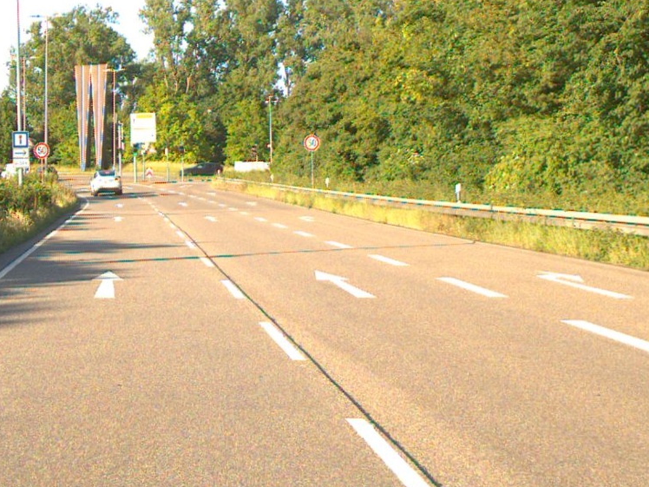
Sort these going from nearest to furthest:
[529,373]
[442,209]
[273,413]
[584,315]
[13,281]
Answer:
[273,413] < [529,373] < [584,315] < [13,281] < [442,209]

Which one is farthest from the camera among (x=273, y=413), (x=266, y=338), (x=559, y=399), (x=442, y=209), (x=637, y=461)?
(x=442, y=209)

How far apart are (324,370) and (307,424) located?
8.33ft

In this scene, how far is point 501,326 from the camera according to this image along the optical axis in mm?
14920

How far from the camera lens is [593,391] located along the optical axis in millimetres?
10570

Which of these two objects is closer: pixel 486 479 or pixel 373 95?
pixel 486 479

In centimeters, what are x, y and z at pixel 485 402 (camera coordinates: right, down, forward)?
(110, 105, 1005)

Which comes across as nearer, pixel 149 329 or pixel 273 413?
pixel 273 413

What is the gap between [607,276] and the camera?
2225cm

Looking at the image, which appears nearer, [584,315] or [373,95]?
[584,315]

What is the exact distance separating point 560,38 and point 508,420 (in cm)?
2642

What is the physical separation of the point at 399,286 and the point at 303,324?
517 cm

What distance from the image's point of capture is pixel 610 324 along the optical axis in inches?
600

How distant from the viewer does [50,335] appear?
13462 millimetres

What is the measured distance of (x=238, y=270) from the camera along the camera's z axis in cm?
2338

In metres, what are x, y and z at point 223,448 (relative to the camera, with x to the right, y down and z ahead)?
(-0.59, 1.13, 8.16)

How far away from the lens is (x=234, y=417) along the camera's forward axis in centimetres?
915

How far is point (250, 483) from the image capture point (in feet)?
23.5

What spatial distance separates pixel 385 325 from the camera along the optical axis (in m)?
15.0

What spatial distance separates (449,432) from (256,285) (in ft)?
37.4

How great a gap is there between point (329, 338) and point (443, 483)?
645cm

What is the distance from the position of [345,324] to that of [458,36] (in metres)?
39.2

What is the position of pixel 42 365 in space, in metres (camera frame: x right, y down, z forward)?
(-2.31, 0.96, 11.35)
